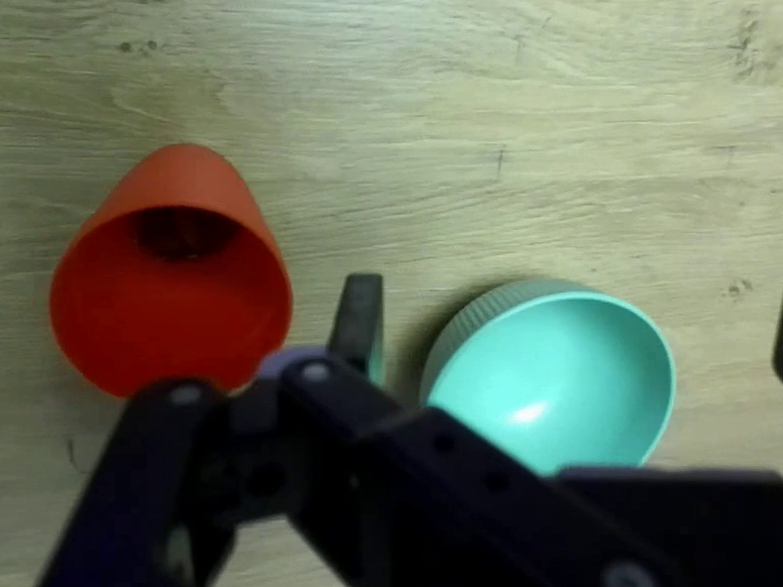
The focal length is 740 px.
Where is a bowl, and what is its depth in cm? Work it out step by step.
Location: (563, 377)
Edges: (458, 312), (661, 434)
Apparent span = sqrt((661 - 458)^2 + (434 - 312)^2) = 237 px
True span ≈ 15.0 cm
Distance = focal length * true span / apparent span = 740 * 15.0 / 237 = 46.8 cm
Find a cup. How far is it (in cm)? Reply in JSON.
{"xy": [180, 276], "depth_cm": 35.4}
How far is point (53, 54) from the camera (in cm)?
35.1
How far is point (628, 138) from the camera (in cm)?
45.0
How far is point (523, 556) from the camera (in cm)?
7.2
